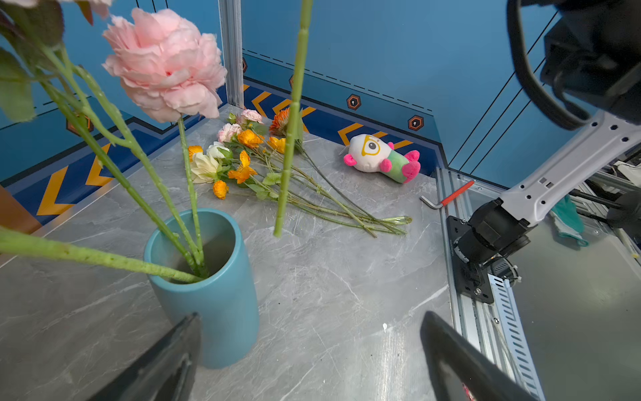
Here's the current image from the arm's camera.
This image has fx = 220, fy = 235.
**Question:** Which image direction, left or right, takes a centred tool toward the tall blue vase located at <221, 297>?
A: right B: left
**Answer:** B

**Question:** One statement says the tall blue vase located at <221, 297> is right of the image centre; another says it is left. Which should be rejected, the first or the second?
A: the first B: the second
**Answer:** A

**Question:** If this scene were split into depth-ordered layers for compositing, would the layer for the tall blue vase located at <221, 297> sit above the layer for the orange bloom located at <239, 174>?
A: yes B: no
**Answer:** A

